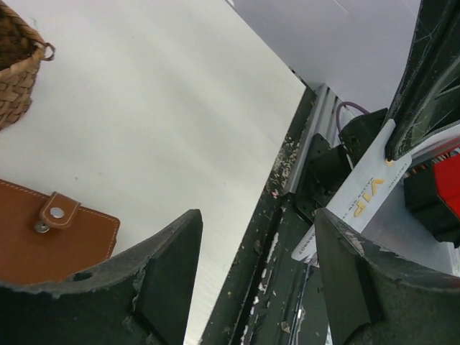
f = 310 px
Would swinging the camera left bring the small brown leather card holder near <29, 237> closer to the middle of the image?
Yes.

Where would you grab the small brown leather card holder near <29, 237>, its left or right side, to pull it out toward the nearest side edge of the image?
Left.

